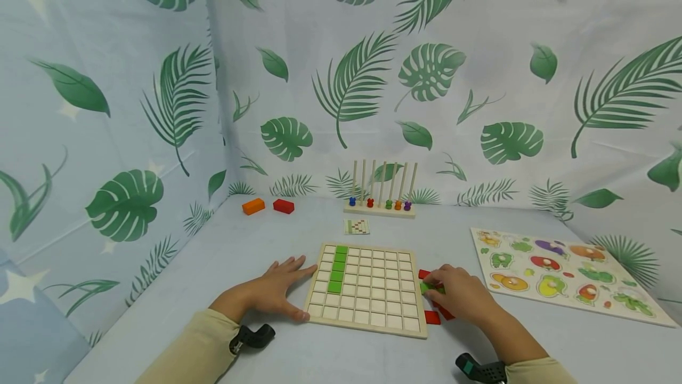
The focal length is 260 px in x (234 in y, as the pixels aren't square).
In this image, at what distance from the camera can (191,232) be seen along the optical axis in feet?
2.196

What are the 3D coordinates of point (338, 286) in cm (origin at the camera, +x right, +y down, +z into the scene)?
(1.7, 21.5, 52.9)

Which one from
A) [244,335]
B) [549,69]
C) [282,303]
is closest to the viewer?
[244,335]

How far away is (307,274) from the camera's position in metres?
0.538

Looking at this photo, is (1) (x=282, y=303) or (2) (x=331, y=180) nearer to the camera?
(1) (x=282, y=303)

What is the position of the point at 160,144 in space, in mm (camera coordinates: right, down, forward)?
(-317, -98, 479)

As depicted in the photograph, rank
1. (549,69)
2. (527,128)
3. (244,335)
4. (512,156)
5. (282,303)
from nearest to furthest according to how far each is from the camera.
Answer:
(244,335) → (282,303) → (549,69) → (527,128) → (512,156)

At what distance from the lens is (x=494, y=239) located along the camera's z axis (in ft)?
2.148

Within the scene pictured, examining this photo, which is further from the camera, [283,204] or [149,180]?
[283,204]

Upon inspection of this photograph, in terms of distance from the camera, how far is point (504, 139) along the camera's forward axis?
655 millimetres

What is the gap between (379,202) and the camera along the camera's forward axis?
771mm

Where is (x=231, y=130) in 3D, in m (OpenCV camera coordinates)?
(-0.284, -0.195, 0.734)

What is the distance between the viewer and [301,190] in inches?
32.90

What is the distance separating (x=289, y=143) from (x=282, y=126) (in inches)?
2.26

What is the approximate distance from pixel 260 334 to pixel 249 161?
0.533m

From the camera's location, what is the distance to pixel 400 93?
0.613 meters

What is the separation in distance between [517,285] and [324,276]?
39.7 centimetres

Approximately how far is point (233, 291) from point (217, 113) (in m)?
0.453

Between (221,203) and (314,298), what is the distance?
48.8 centimetres

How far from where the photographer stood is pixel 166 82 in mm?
482

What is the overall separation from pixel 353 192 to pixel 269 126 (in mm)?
321

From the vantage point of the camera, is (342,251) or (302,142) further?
(302,142)

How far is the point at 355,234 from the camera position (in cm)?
68.0
